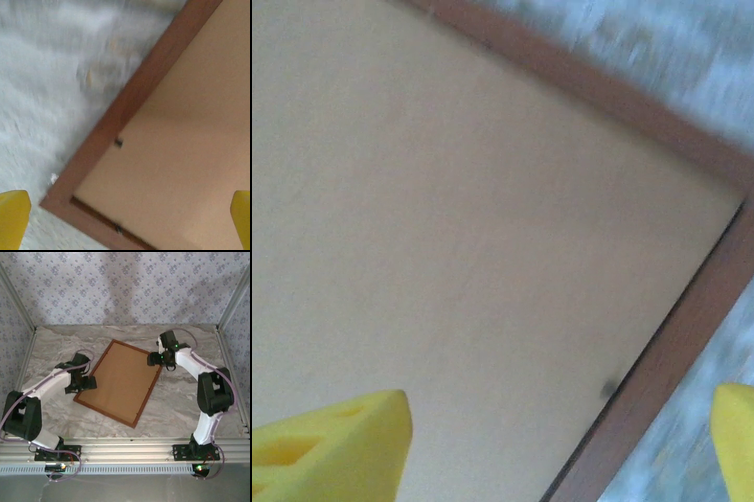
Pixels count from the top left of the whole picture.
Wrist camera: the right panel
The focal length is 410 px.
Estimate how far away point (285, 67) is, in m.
0.203
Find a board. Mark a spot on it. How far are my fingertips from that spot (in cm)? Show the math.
Where the fingertips would meet: pixel (559, 406), depth ≈ 9.3 cm
Board: pixel (450, 230), depth ≈ 18.5 cm
Forward = object depth - fingertip depth = 18.5 - 9.3 = 9.2 cm
Right of the fingertips ≈ -4.9 cm
Down from the fingertips ≈ -4.5 cm
Distance = √(forward² + right² + down²) = √(9.2² + (-4.9)² + (-4.5)²) = 11.4 cm
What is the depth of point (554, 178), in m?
0.174
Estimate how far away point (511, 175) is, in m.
0.178
